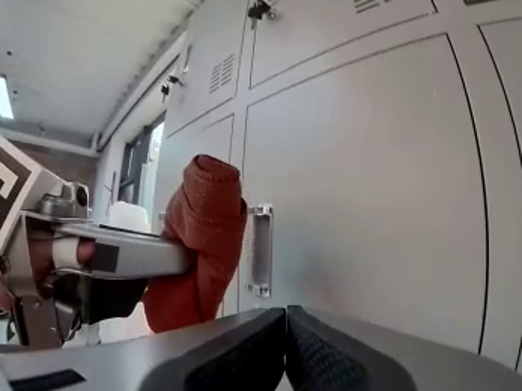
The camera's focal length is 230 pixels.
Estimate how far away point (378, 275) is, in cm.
17.7
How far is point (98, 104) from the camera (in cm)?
255.3
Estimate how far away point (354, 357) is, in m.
0.06
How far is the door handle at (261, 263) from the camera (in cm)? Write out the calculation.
Physical size: about 10.9 cm
Opposite edges: (261, 205), (261, 297)
Apparent size = 297 - 205 = 92 px
Depth = focal length * physical size / apparent size = 230 * 10.9 / 92 = 27.2 cm
